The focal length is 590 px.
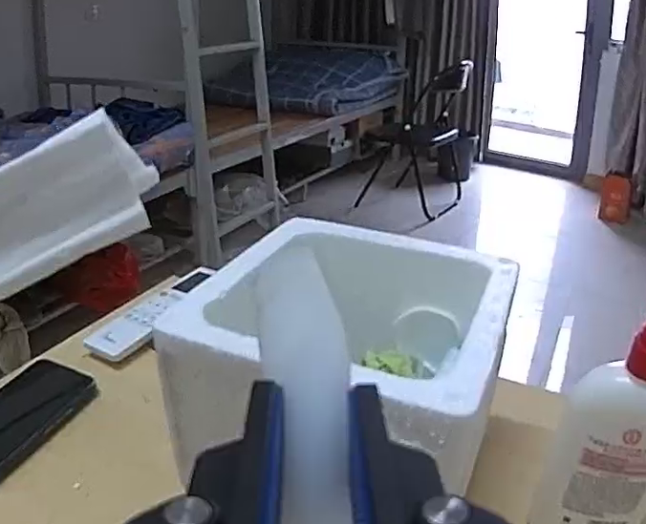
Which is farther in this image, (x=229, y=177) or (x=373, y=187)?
(x=373, y=187)

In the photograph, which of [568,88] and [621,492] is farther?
[568,88]

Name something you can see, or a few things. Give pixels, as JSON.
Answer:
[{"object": "narrow white foam strip", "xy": [303, 364]}]

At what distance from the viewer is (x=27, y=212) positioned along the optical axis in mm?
189

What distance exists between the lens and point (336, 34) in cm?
377.5

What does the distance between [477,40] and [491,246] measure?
1.556 metres

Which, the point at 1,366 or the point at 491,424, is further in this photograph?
the point at 1,366

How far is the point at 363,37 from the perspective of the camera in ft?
12.085

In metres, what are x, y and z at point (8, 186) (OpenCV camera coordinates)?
(-0.110, -0.026, 0.183)

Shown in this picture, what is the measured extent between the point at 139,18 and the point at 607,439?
310.3cm

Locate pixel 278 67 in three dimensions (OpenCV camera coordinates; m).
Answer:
(-0.260, -1.149, 3.328)

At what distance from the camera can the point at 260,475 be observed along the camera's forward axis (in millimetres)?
87

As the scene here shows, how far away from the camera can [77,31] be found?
2.508 m

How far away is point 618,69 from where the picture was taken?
3.020m

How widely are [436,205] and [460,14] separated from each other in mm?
1325

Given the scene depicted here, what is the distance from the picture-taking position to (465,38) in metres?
3.409

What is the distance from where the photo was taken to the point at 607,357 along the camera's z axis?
1.800 meters

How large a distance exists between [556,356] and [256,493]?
192.2 centimetres
